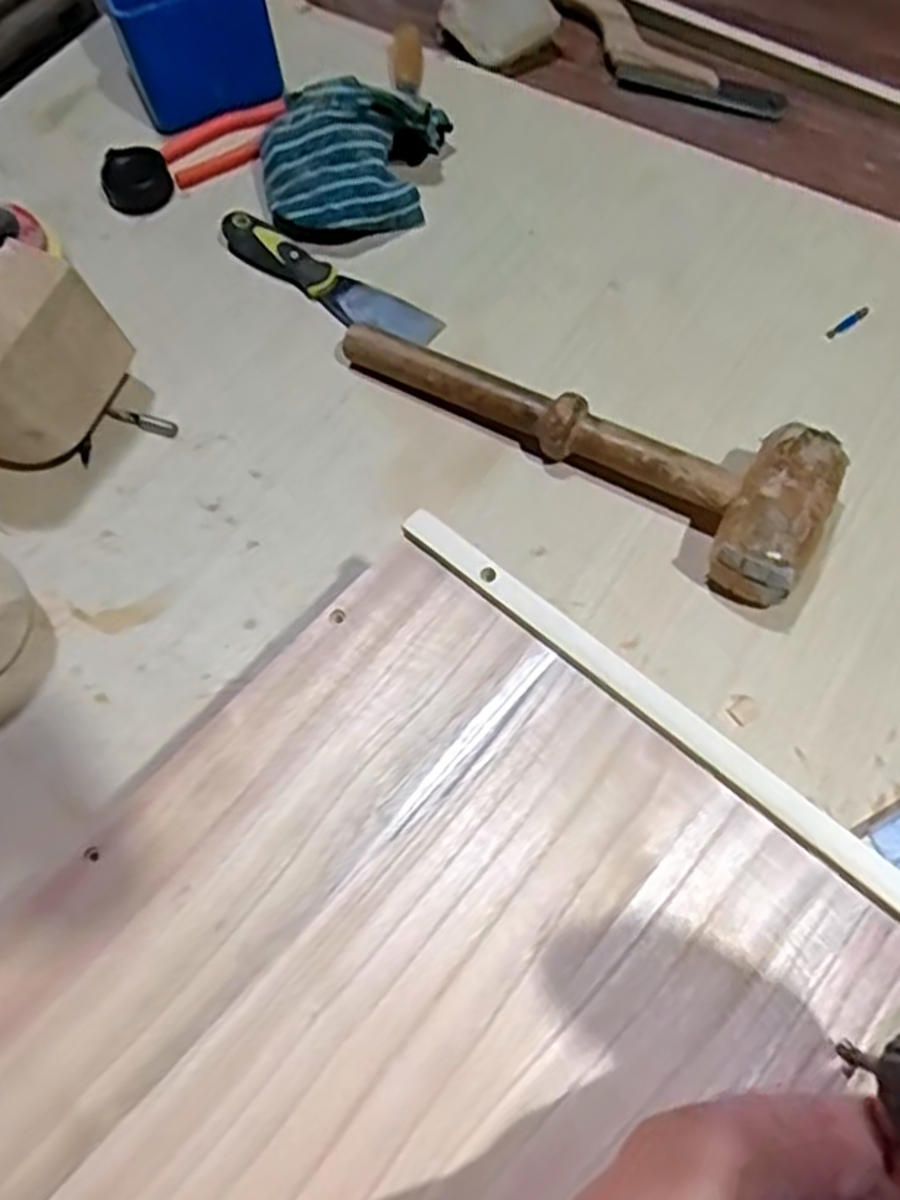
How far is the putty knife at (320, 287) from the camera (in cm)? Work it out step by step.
Opposite edges: (221, 226), (430, 343)
True size across the view ≈ 19.2 cm
Apparent size = √((430 - 221)² + (343 - 226)²) = 240 px
Focal length ≈ 840 px
Depth = focal length × true size / apparent size = 840 × 19.2 / 240 = 67.2 cm
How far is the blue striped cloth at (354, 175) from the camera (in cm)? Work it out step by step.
Opposite edges: (260, 145), (444, 145)
True size across the view ≈ 15.3 cm
Apparent size = 444 - 260 = 184 px
Depth = focal length × true size / apparent size = 840 × 15.3 / 184 = 69.8 cm
